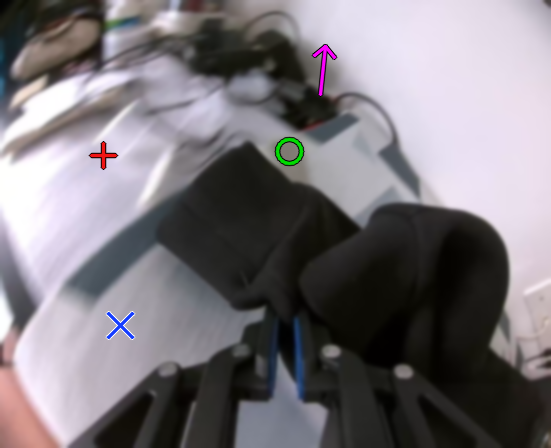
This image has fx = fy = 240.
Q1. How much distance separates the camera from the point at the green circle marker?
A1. 9.0 in

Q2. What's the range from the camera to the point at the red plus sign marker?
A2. 6.0 in

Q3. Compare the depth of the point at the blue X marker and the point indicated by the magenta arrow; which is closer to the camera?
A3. the point at the blue X marker

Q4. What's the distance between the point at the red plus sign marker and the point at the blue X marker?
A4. 5.3 in

